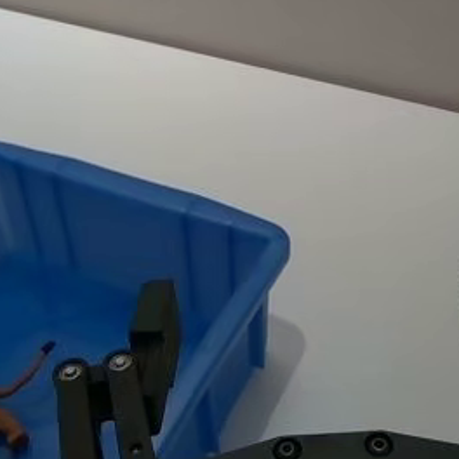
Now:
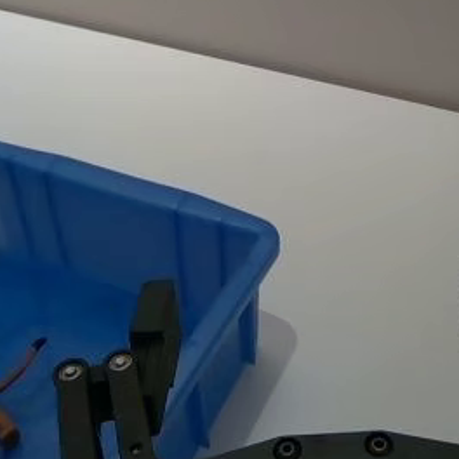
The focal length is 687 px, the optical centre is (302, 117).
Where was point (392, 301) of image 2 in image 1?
[400, 305]
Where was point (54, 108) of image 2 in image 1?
[60, 109]
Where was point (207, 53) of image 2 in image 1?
[213, 53]
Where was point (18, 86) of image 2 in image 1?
[23, 86]
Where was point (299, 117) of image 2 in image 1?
[306, 119]
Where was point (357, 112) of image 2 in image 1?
[363, 113]
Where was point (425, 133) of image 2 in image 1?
[432, 135]
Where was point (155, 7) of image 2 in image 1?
[161, 8]
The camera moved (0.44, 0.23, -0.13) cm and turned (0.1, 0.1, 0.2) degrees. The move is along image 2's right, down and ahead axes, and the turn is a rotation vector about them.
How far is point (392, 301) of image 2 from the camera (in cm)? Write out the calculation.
Same point in image 1: (400, 305)
Lens distortion: small
With the camera's turn undone = (400, 305) rotated by (-0.1, -0.1, -0.2) degrees = (399, 306)
Disparity in x = 399 - 392 = 7 px, too small to triangulate
Depth by eye ≈ 36.7 cm
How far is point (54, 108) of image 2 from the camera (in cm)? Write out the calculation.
Same point in image 1: (60, 109)
Lens distortion: small
With the camera's turn undone = (60, 109) rotated by (-0.1, -0.1, -0.2) degrees = (59, 111)
Disparity in x = 59 - 54 = 5 px, too small to triangulate
Depth by eye ≈ 51.3 cm
